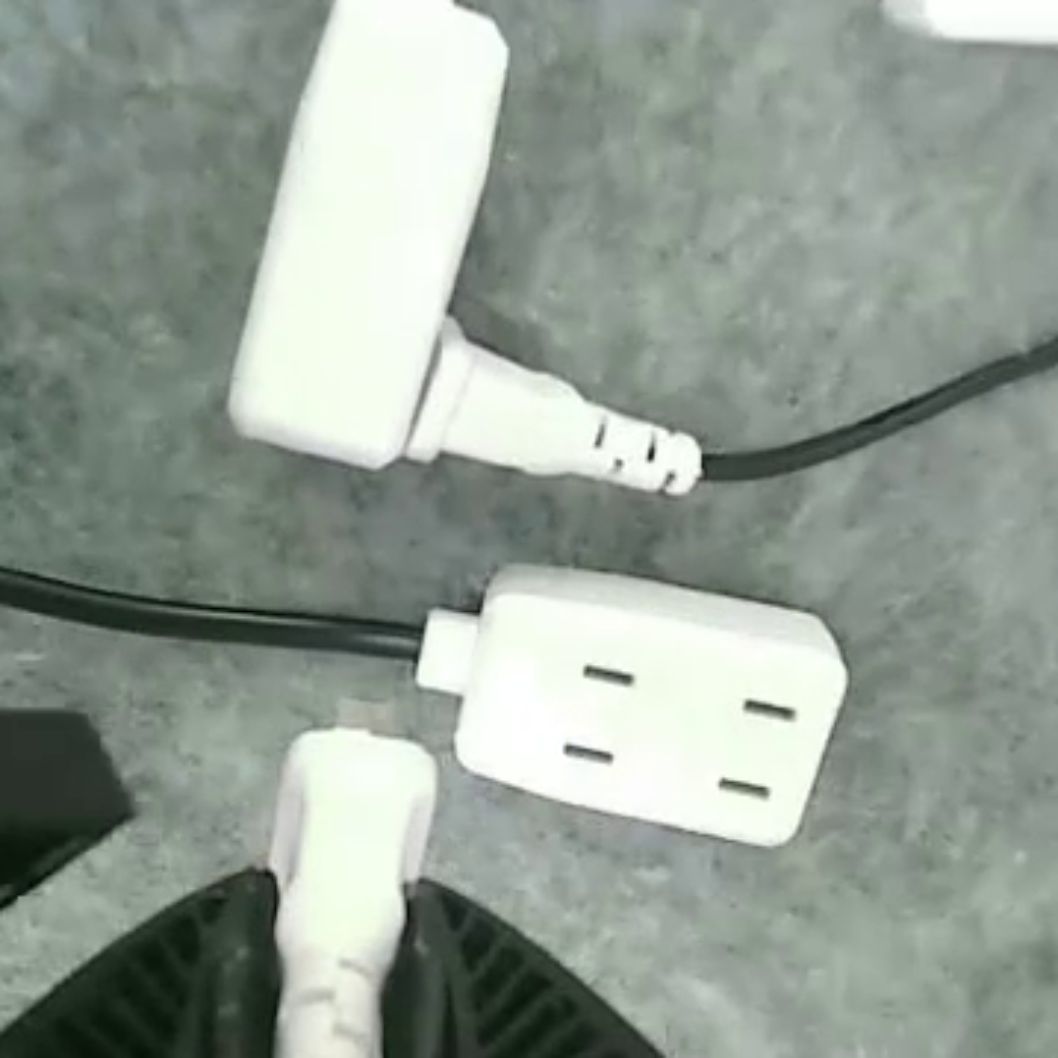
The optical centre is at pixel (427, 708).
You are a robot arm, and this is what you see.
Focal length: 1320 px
[request] What translation vector, in cm, points from the camera to the white outlet socket? Axes: x right, y down, z forward.
[reply] (3.0, -0.1, 18.0)
[request] What is the camera-relative position of the white two-prong plug, in cm, with the axes x right, y down, z forward?
[reply] (-0.7, 1.1, 12.1)
